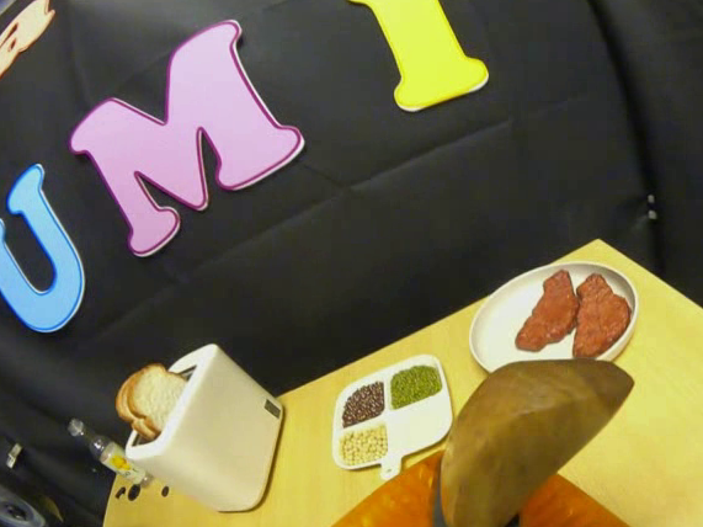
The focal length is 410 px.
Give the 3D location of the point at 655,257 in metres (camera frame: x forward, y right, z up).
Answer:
(0.719, 0.691, 0.022)

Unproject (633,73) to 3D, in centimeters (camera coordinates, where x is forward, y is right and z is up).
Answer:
(52.7, 49.2, 42.9)

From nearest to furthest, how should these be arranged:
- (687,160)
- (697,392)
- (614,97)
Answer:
(697,392)
(687,160)
(614,97)

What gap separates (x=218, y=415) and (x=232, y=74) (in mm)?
554

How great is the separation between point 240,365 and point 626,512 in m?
0.680

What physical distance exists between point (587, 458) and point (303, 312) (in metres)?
0.535

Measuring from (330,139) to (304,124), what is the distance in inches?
2.00

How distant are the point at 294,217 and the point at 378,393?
338 millimetres

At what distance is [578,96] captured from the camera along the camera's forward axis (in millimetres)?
591

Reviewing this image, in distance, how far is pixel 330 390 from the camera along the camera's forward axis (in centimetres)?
56.4

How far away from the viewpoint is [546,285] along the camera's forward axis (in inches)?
18.32

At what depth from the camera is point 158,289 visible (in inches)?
26.16

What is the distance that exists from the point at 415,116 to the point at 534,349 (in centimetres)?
44.5

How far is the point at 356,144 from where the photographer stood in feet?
2.006

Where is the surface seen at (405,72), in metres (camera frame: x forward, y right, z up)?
(0.573, 0.065, 0.351)

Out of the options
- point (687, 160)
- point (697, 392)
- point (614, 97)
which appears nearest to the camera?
point (697, 392)

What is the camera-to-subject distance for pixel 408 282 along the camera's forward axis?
698 mm

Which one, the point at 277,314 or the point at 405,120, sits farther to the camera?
the point at 277,314

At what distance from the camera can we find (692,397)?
0.742ft

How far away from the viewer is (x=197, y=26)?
51.1 centimetres

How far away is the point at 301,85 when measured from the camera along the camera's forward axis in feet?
1.874

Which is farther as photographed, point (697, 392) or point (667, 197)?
point (667, 197)
